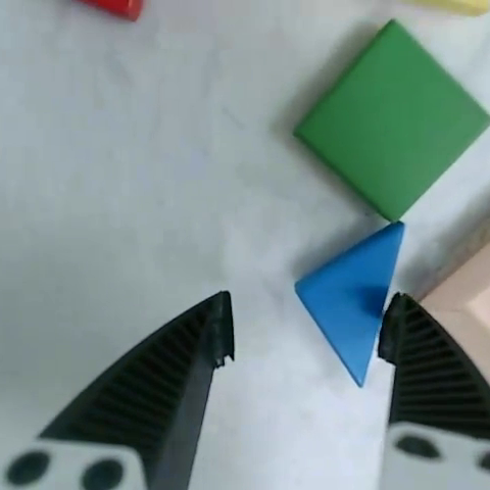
Query: Can you estimate how wide the green square actually is?
Options: 17.2 cm | 3.6 cm | 37.6 cm | 7.8 cm
Result: 3.6 cm
Query: Tell me the distance from the viewpoint to the small blue triangle.
Options: 13.0 cm | 2.3 cm | 4.1 cm | 7.3 cm
Result: 13.0 cm
Query: dist the small blue triangle at (353, 301) to the green square at (393, 119)?
Options: 5.0 cm | 7.7 cm
Result: 5.0 cm
